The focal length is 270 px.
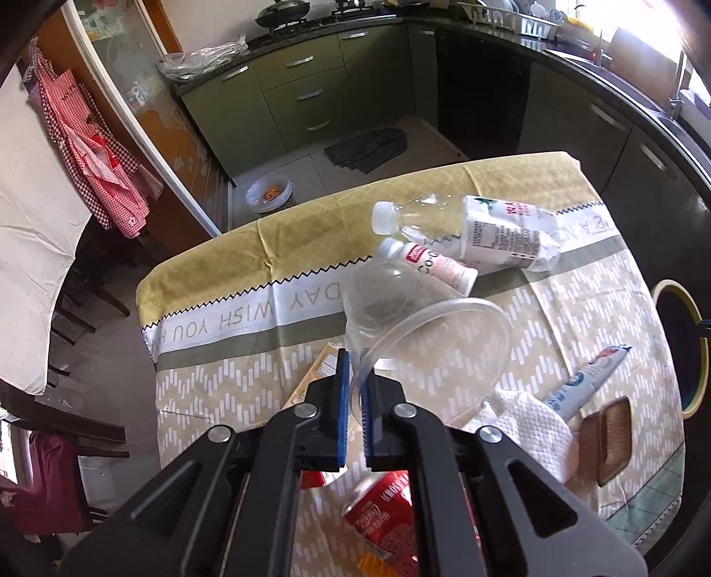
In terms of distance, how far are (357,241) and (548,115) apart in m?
0.880

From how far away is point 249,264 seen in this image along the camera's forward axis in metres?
0.288

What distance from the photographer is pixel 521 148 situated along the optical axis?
81.0 centimetres

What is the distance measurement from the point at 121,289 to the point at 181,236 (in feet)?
3.015

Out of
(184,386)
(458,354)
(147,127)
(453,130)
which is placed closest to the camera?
(458,354)

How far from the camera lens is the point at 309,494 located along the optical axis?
0.178m

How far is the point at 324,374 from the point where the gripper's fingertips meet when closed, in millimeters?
91

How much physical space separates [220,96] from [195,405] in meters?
1.501

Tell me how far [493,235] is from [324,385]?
0.182 metres

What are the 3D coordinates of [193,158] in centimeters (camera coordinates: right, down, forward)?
(-79.6, -66.2, 107.6)

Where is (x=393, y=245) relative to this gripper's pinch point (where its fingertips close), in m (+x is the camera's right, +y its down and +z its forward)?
(0.034, -0.072, 0.092)

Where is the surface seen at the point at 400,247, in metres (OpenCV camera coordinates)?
(0.039, -0.036, 0.220)

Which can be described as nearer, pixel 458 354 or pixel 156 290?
pixel 458 354

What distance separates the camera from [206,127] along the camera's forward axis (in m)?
1.165

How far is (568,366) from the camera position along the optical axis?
18.2 centimetres

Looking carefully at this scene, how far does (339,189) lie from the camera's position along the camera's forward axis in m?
1.384

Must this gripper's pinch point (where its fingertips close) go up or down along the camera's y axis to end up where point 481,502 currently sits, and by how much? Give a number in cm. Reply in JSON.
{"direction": "down", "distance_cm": 2.0}

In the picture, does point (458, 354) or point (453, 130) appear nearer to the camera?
point (458, 354)

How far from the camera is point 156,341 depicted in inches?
11.27

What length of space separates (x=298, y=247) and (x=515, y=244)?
214 mm

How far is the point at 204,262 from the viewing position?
0.955 ft

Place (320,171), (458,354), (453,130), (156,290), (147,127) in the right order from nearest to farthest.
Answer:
(458,354)
(156,290)
(147,127)
(453,130)
(320,171)

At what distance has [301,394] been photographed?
0.208 metres

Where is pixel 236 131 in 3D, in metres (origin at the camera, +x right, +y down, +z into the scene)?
(-0.662, -0.911, 1.263)

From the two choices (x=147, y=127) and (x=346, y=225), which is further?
(x=147, y=127)

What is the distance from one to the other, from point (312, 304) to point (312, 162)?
1533mm

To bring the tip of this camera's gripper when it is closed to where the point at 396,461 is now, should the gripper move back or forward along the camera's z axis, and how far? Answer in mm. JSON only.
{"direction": "back", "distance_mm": 66}
